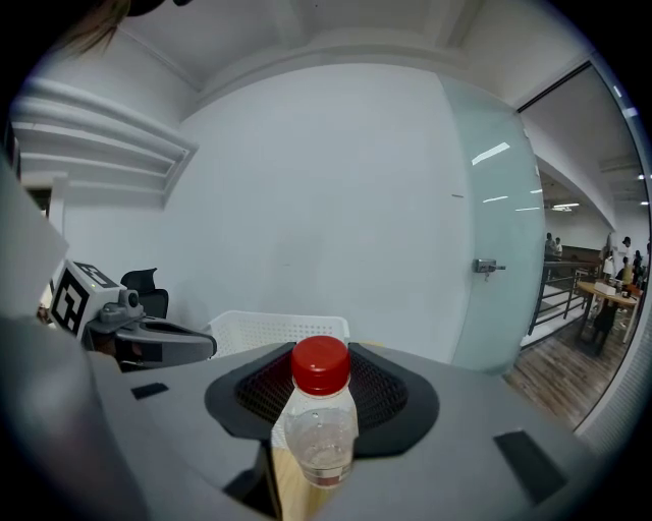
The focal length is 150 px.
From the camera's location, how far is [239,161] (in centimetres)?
81.1

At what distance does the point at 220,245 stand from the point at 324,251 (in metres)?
0.72

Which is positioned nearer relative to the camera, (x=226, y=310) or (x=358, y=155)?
(x=358, y=155)

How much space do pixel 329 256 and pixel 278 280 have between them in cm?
34.7

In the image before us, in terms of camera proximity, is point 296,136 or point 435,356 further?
point 435,356

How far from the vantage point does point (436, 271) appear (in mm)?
795

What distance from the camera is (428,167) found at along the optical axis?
27.15 inches

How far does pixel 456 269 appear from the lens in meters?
0.77

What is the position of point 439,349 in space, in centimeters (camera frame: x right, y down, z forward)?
(83.5, 60.2, 88.1)

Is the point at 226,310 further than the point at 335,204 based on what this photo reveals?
Yes

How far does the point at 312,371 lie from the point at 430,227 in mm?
950

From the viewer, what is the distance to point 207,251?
0.96m

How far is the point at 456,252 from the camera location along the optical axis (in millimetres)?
756

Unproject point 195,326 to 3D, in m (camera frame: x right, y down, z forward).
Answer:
(-1.199, 0.557, 1.134)

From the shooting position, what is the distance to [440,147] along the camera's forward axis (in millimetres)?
648

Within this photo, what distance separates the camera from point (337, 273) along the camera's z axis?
87.4 cm

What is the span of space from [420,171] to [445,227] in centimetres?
35.0

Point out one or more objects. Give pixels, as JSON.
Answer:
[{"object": "red cap", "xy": [320, 365]}, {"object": "small clear bottle", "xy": [320, 427]}]
